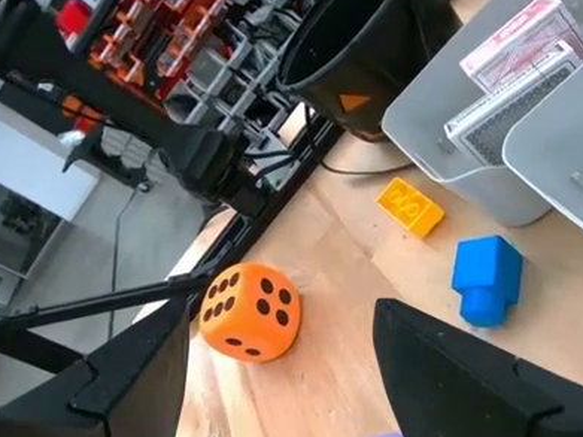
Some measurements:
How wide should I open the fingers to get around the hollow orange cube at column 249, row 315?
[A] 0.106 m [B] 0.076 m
[A] 0.106 m
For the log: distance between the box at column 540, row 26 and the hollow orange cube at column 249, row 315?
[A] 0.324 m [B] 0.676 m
[A] 0.324 m
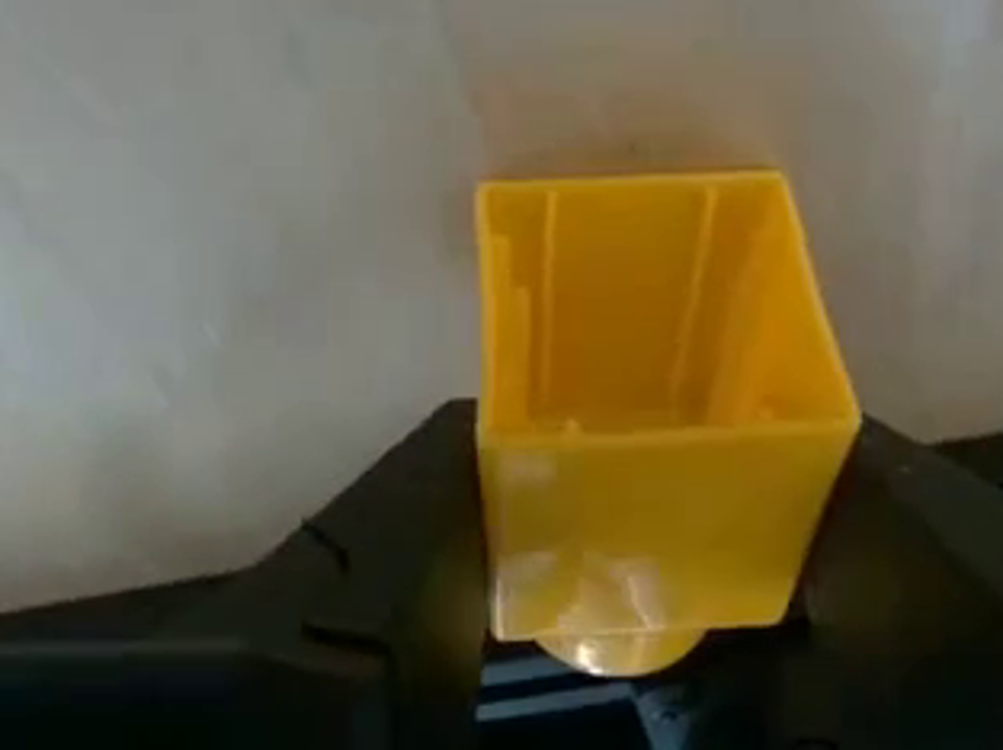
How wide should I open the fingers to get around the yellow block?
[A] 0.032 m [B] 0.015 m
[A] 0.032 m
